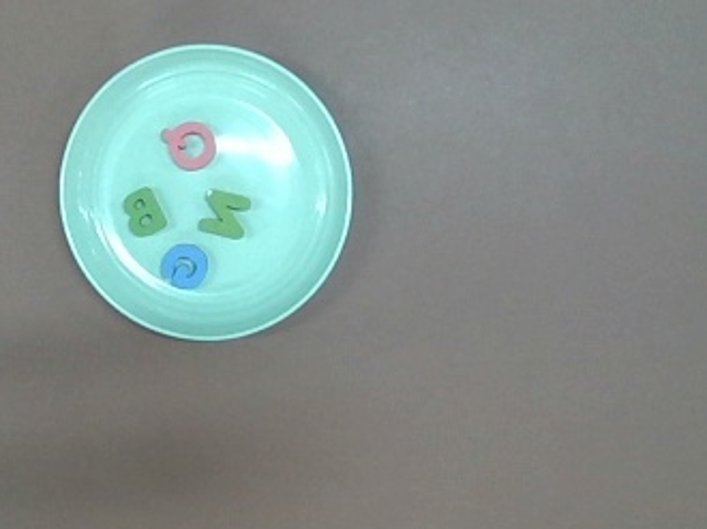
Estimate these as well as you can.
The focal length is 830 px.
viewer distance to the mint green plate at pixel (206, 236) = 23.0 in
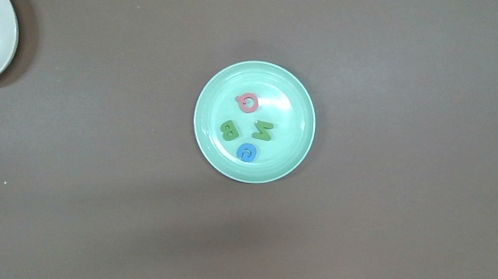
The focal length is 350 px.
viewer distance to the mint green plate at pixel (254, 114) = 22.9 in
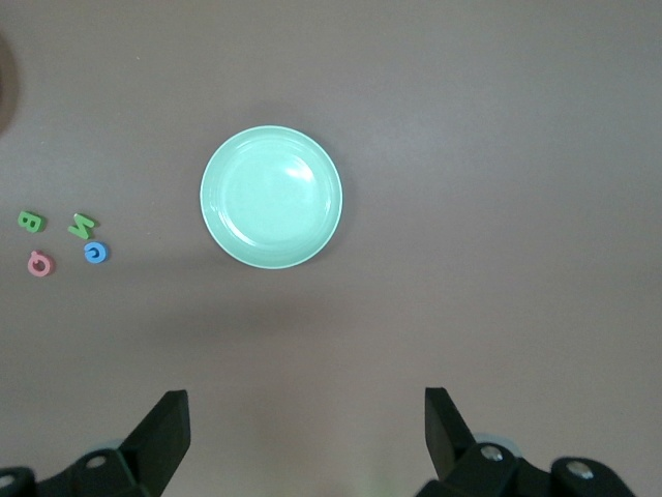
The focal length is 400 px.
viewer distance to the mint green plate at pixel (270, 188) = 22.7 in
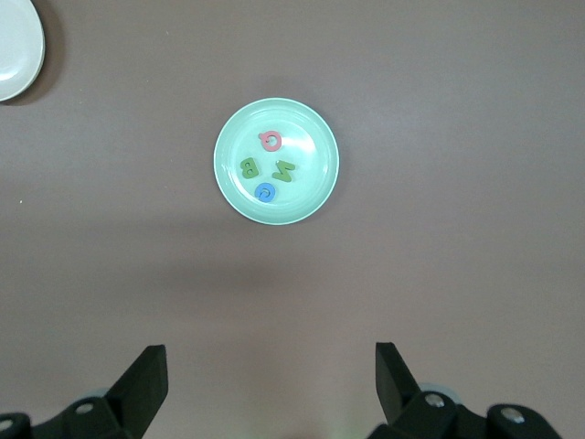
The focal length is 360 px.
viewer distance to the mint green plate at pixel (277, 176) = 22.8 in
